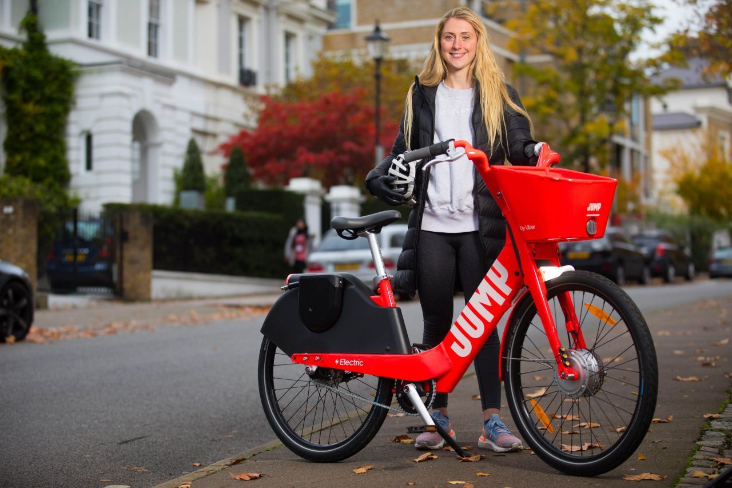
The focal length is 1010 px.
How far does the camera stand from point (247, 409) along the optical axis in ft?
23.0

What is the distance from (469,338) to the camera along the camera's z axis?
4.50m

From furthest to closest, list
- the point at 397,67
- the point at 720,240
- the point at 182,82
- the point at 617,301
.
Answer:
the point at 720,240 > the point at 397,67 > the point at 182,82 > the point at 617,301

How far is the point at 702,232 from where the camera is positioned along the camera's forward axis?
48188 mm

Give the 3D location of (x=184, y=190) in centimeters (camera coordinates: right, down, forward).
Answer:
(-547, -160, 3030)

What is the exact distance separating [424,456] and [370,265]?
46.8 ft

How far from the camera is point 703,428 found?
17.0 ft

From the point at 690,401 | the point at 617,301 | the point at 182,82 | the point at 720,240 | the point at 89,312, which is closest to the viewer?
the point at 617,301

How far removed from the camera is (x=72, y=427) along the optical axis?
6262mm

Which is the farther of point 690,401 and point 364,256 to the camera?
point 364,256

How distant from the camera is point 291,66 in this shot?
3828cm

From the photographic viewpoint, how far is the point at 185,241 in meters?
23.1

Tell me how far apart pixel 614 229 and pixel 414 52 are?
20.2 m

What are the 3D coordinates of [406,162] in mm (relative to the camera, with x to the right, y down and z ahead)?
(186, -374, 4637)

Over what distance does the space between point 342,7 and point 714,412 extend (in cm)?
4404

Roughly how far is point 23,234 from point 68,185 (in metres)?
10.1

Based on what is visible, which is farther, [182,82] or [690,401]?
[182,82]

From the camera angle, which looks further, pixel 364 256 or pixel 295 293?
pixel 364 256

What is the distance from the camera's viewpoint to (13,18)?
26828 millimetres

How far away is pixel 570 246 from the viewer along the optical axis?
83.9 feet

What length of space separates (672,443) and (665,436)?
0.22m

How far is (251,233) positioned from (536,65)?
95.8 feet

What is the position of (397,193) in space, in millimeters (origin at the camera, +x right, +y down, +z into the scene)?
(148, -238, 4703)
